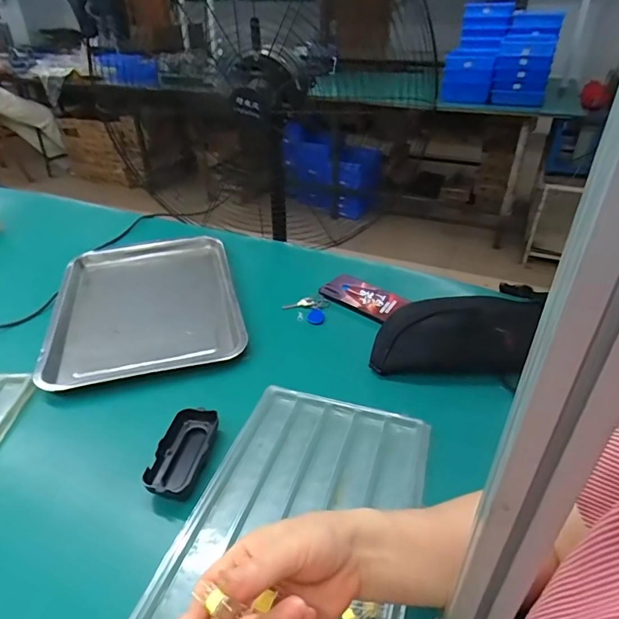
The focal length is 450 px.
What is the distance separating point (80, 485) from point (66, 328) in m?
0.238

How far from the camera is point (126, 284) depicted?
82.1 centimetres

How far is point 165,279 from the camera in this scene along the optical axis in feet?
2.770

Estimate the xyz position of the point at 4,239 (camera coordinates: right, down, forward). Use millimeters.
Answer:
(-652, -150, 961)

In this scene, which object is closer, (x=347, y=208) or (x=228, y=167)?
(x=228, y=167)

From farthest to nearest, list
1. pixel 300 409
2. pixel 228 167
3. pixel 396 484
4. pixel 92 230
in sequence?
pixel 228 167 > pixel 92 230 > pixel 300 409 > pixel 396 484

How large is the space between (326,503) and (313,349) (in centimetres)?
24.0

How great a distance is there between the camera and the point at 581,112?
1973 mm

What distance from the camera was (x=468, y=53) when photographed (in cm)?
224.3

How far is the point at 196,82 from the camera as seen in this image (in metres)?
2.605

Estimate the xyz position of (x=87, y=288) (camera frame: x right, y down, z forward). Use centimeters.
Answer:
(-39.3, -3.6, 79.4)

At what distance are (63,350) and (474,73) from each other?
230.8cm

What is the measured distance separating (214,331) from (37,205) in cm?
65.4

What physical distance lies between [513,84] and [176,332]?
2.133 meters

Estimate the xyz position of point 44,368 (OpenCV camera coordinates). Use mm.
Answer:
(-359, 79, 608)

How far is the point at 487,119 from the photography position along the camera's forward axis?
2.225 m

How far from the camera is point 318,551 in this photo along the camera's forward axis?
0.276m

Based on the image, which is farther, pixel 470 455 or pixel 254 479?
pixel 470 455

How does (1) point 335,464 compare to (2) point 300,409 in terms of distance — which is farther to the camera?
(2) point 300,409

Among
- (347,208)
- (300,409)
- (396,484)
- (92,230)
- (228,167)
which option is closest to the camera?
(396,484)

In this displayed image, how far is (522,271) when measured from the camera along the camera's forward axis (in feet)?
7.461

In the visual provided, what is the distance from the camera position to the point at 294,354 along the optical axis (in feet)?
2.158
